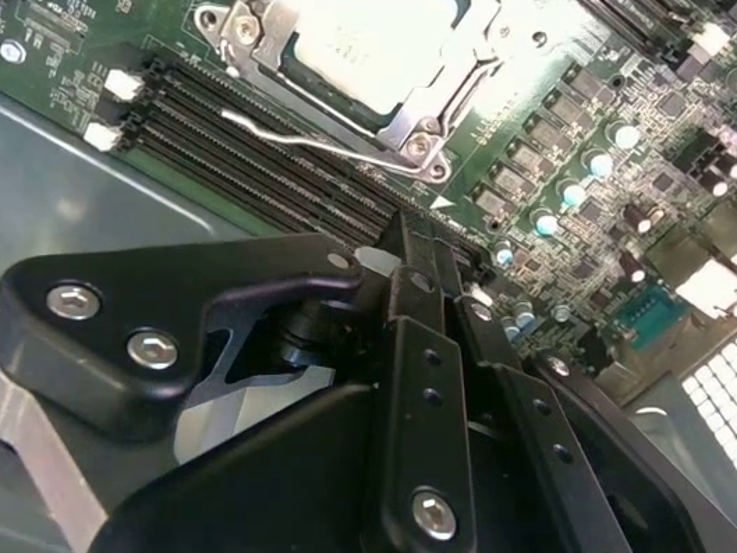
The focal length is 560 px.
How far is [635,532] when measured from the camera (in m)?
0.090

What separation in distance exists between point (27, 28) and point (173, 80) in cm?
5.1

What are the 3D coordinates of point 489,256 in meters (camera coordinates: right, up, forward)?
(0.048, 0.008, 0.220)

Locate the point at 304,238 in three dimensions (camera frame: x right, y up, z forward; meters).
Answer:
(-0.013, 0.008, 0.113)

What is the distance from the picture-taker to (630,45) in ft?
0.597

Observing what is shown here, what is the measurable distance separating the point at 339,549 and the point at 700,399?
7.35 inches

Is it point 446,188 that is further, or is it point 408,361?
point 446,188

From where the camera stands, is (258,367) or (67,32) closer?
(258,367)

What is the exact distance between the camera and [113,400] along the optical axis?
0.213 ft

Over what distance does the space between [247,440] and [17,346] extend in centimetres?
3.0

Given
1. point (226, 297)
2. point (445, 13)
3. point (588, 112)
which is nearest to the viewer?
point (226, 297)

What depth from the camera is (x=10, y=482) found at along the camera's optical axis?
0.077 metres

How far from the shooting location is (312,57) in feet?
0.595

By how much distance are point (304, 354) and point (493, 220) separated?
13.0 centimetres

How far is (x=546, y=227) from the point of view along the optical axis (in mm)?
209

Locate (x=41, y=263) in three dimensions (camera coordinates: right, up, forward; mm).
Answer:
(-44, 2, 74)

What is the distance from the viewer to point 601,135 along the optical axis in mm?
198

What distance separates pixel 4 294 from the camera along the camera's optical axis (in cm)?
6.7

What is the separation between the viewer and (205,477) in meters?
0.062

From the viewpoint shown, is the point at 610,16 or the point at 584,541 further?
the point at 610,16

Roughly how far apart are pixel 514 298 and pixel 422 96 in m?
0.096

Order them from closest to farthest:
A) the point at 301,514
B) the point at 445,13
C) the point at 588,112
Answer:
the point at 301,514, the point at 445,13, the point at 588,112

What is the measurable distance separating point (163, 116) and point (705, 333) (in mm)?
217
